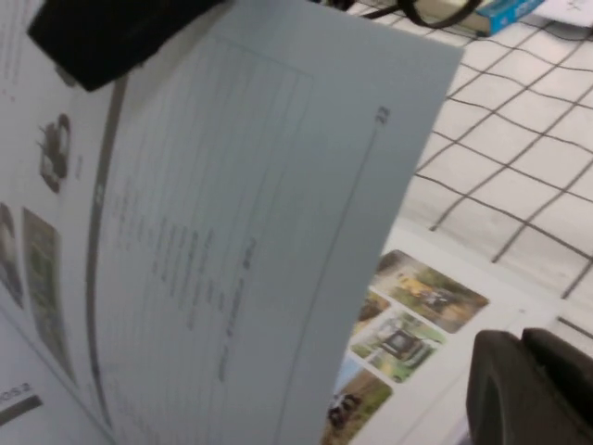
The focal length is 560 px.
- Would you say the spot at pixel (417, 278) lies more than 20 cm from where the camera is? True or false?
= True
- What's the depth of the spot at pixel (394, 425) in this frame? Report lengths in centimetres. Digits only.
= 24.6
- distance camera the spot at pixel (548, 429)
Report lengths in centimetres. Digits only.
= 7.5
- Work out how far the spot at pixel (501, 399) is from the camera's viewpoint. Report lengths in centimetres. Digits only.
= 8.6
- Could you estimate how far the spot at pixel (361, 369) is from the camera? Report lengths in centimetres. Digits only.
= 26.9
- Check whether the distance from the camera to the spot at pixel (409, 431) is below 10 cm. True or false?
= False
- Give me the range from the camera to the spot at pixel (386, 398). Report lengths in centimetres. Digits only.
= 25.7
